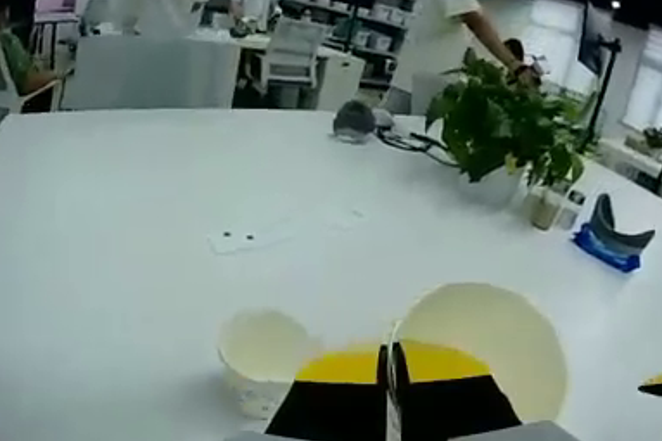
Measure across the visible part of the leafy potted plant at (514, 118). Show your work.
Actual size ≈ 21.6 cm
Endpoints: (489, 174), (529, 87)
Size in the image = √((529 − 489)² + (174 − 87)²) = 96 px
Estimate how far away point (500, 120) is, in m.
0.711
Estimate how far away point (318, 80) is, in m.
3.154
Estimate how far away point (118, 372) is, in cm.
22.8
